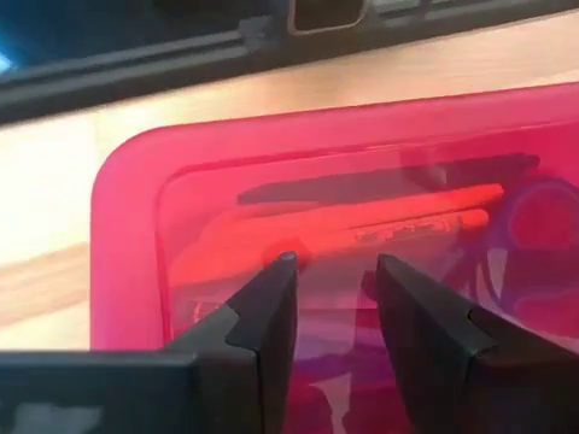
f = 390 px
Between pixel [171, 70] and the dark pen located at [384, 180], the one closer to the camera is the dark pen located at [384, 180].
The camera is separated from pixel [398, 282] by 9.2cm.
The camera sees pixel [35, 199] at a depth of 14.7cm.
